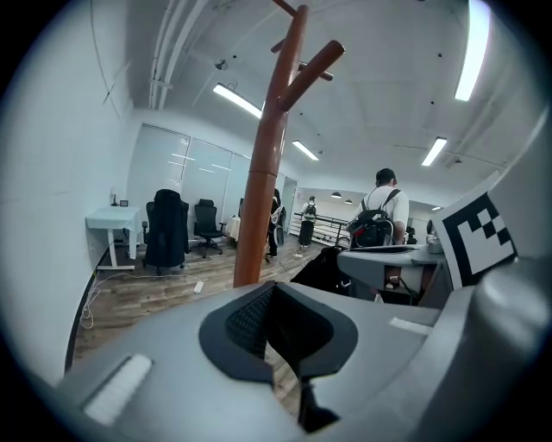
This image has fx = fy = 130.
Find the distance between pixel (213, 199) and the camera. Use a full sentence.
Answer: From the viewpoint of this photo, pixel (213, 199) is 2.779 meters away.
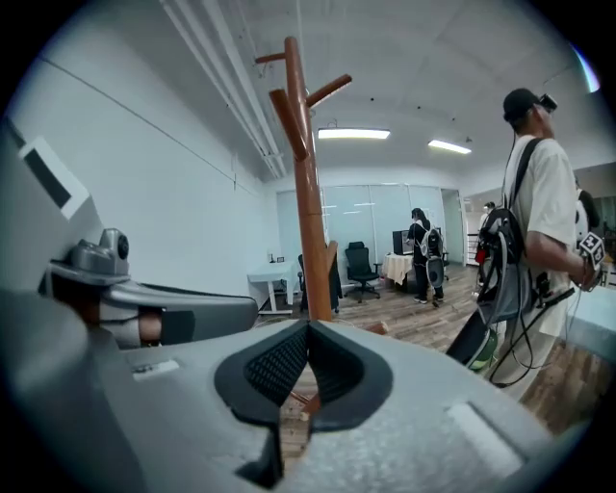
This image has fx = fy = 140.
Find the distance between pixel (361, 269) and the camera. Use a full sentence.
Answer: From the viewpoint of this photo, pixel (361, 269) is 2.716 meters away.
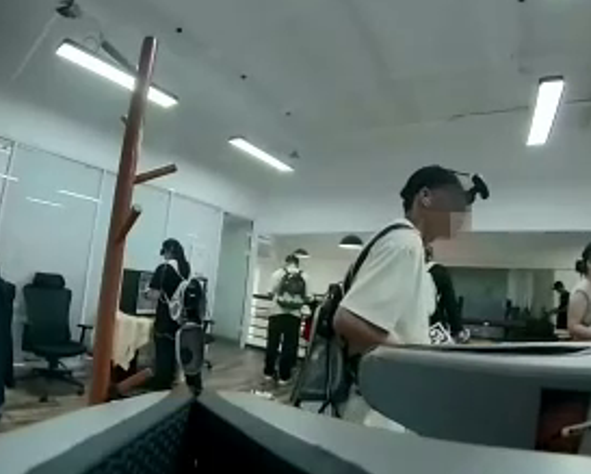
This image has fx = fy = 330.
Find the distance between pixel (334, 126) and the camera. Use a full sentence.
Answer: From the viewpoint of this photo, pixel (334, 126) is 4.842 meters away.
